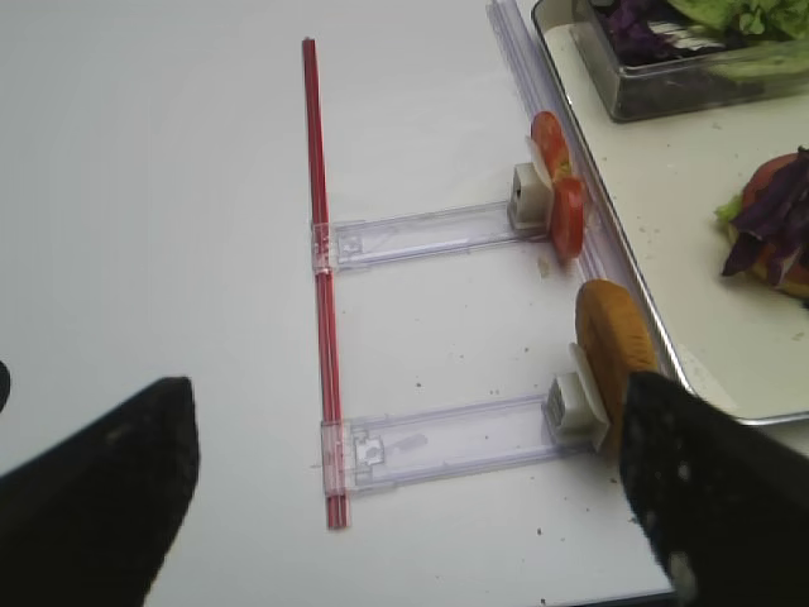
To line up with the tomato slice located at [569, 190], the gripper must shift right.
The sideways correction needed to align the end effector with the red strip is fifty millimetres to the left.
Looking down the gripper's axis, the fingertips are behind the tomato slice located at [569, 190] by two hundred thirty-seven millimetres.
